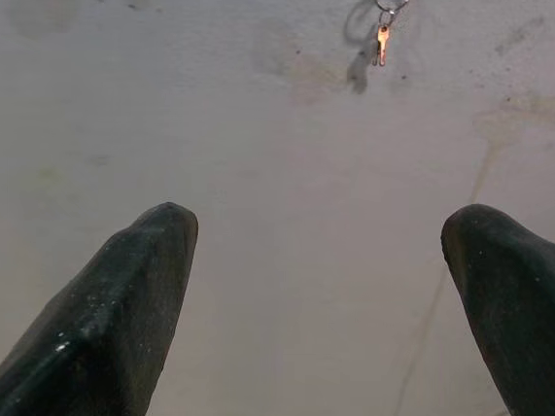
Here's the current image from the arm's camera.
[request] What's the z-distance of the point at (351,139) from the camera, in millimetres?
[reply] 452
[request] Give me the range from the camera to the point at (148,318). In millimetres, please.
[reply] 73
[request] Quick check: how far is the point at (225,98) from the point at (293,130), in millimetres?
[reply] 83
